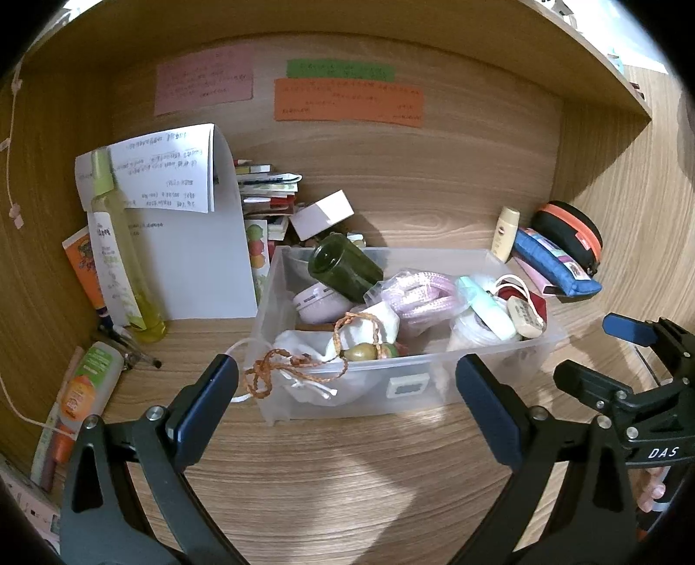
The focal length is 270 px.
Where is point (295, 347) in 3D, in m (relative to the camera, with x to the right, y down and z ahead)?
(-0.034, 0.043, 0.167)

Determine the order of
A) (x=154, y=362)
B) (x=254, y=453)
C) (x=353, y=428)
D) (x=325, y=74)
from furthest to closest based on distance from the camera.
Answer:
(x=325, y=74) → (x=154, y=362) → (x=353, y=428) → (x=254, y=453)

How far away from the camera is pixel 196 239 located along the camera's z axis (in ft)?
0.788

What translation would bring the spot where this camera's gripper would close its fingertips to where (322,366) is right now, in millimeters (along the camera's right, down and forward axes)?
(-15, 15, 21)

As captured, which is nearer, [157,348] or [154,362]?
[154,362]

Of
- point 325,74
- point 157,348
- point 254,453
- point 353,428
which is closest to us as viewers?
point 254,453

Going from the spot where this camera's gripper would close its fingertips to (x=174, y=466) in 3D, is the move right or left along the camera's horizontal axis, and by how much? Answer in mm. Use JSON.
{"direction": "left", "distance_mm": 45}

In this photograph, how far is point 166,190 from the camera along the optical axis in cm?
17.6

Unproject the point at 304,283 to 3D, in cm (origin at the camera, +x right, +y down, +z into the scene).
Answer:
(-5.0, 0.3, 31.0)

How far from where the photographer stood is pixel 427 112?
0.322m

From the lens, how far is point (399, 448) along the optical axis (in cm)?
17.3

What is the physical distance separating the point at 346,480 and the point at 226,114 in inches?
16.45

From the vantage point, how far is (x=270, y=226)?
274 millimetres

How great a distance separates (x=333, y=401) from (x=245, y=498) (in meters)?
0.102

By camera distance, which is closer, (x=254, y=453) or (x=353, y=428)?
(x=254, y=453)

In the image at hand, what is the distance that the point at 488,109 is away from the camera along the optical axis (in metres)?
0.323

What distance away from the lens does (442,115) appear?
326mm

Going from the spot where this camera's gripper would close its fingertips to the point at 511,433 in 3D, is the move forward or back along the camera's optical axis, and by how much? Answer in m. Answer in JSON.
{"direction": "back", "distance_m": 0.072}

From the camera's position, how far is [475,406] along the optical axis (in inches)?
3.37

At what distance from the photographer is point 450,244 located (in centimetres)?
44.7

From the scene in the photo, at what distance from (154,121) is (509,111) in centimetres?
55.6

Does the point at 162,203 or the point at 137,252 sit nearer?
the point at 162,203

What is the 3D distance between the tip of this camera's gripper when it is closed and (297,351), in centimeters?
4.6

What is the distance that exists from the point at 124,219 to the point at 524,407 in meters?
0.322

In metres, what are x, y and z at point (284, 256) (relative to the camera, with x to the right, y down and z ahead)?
(-0.067, -0.026, 0.280)

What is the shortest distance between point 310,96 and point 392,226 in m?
0.232

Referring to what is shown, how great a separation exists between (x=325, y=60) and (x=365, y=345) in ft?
1.143
